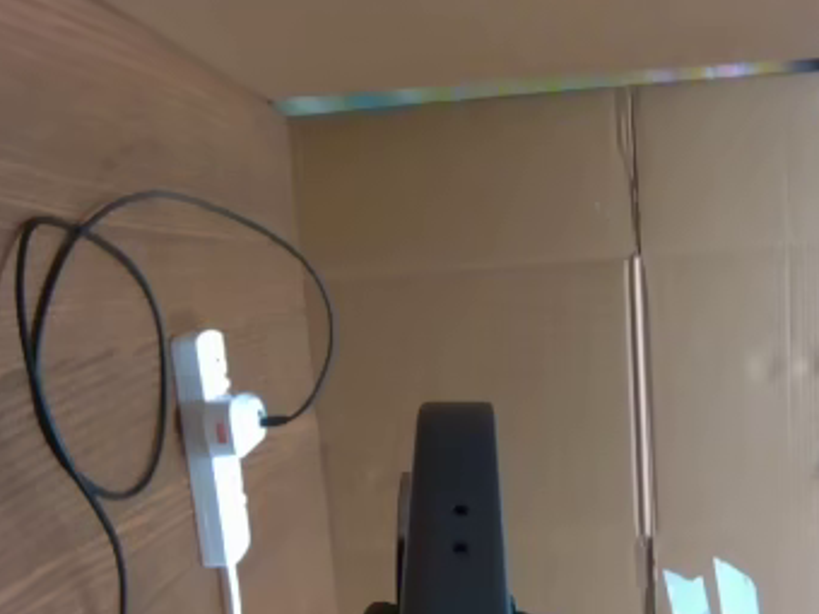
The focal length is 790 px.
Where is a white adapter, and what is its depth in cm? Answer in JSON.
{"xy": [222, 417], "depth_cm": 64.6}
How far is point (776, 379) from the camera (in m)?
1.005
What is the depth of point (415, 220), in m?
1.016
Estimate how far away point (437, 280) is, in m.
1.023
